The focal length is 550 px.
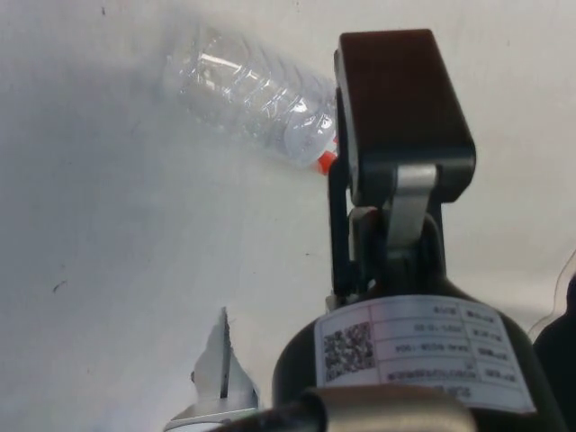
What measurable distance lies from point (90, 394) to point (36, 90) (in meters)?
0.354

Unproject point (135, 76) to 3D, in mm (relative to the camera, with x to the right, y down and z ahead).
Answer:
(-106, -104, 381)

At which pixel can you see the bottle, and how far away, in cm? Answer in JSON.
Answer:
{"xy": [256, 94], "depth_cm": 34.6}

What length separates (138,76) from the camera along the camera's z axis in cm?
38.1

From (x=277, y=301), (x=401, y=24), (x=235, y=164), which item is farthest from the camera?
(x=277, y=301)

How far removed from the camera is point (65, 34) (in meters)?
0.353

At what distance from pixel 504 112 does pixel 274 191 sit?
0.211m

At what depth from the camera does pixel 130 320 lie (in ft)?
1.758

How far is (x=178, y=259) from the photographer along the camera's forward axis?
0.499 meters

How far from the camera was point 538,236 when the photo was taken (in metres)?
0.598

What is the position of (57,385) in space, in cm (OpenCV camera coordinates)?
(-24.0, 16.5, 57.1)

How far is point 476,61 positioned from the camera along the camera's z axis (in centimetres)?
43.9

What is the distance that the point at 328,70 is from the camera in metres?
0.412

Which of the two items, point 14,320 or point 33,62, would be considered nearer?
point 33,62

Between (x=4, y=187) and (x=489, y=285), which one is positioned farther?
(x=489, y=285)

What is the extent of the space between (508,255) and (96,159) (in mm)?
442

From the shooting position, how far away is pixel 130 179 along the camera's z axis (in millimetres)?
433

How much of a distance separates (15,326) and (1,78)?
24.4 centimetres
